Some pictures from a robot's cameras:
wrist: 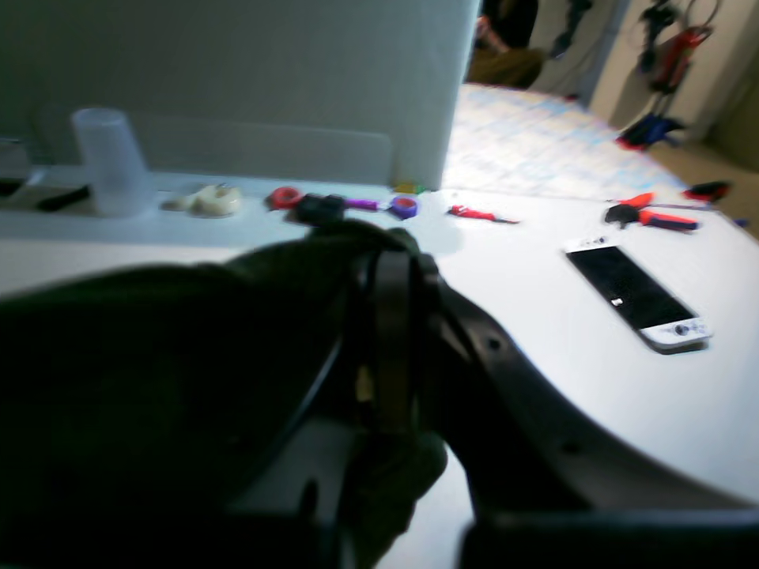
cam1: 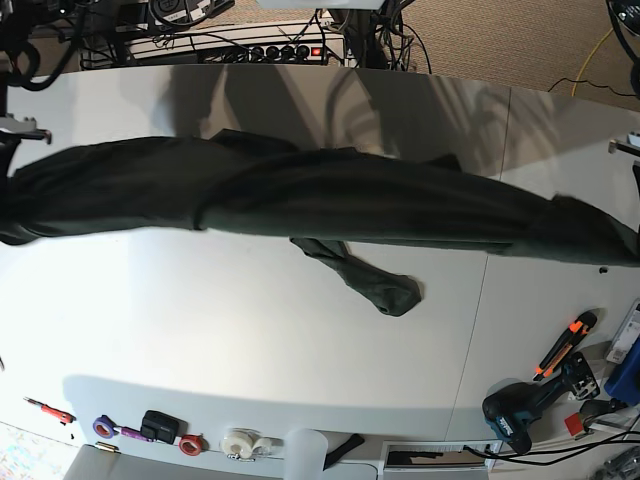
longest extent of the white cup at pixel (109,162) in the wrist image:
14.6 centimetres
